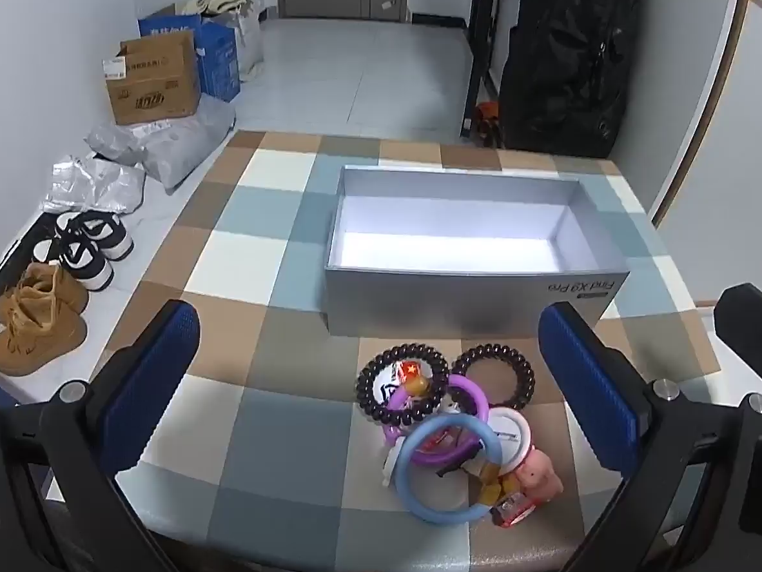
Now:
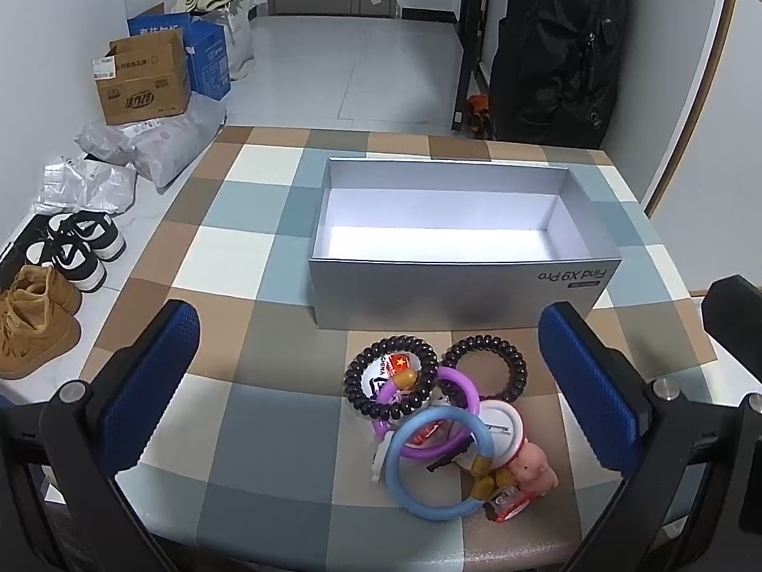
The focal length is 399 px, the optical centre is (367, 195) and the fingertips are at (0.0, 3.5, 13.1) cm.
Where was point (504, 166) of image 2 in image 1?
[515, 177]
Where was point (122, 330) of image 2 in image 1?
[129, 331]
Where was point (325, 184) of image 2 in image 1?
[339, 191]
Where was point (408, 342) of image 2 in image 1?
[420, 349]
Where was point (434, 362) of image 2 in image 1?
[445, 369]
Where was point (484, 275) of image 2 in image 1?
[495, 285]
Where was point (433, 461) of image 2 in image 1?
[442, 467]
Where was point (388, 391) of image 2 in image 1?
[399, 397]
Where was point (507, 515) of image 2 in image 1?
[512, 520]
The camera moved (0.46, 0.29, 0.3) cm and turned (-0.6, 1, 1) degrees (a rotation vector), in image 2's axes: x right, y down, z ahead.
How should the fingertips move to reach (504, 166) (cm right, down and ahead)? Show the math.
In image 1: (515, 177)
Lens distortion: small
Corrected for the turn = (515, 177) rotated by (0.6, -1, -1) degrees = (507, 170)
Parallax in y = 170 - 166 = 4 px, too small to triangulate
Depth by eye ≈ 27.6 cm
Right of the camera ≈ 9.9 cm
Down from the camera ≈ -2.1 cm
From the fingertips = (right, down, depth) - fingertips = (9.9, -2.1, 27.6) - (0.0, 3.5, 13.1) = (9.9, -5.6, 14.5) cm
Between the fingers? no
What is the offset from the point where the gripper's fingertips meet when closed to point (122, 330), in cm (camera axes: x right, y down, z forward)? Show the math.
In image 1: (129, 331)
Lens distortion: too large to triangulate
Depth by eye ≈ 21.9 cm
Right of the camera ≈ -16.4 cm
Down from the camera ≈ 9.1 cm
From the fingertips = (right, down, depth) - fingertips = (-16.4, 9.1, 21.9) - (0.0, 3.5, 13.1) = (-16.4, 5.6, 8.8) cm
Between the fingers? no
